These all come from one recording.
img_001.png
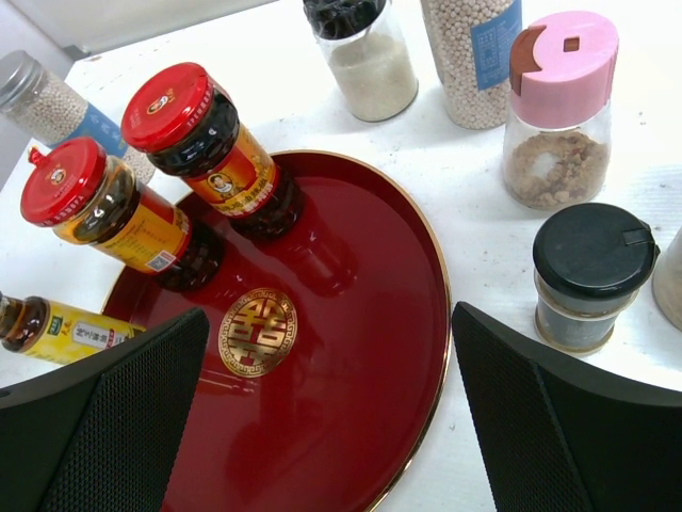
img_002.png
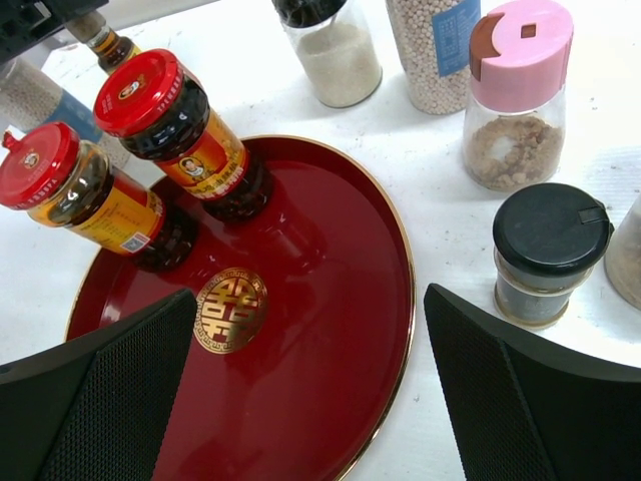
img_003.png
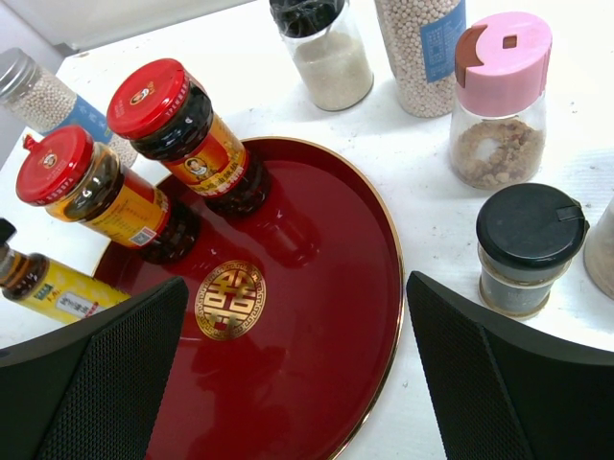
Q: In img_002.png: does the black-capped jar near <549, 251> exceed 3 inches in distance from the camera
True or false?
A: true
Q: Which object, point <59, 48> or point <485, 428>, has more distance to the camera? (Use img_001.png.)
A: point <59, 48>
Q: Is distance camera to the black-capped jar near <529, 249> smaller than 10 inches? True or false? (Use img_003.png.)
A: true
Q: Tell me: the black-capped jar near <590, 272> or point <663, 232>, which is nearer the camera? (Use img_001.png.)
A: the black-capped jar near <590, 272>
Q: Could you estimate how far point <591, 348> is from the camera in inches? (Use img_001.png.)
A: 9.0 inches
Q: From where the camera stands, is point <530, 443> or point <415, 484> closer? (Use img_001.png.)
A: point <530, 443>
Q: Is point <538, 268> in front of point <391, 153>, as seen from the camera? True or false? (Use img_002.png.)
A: true
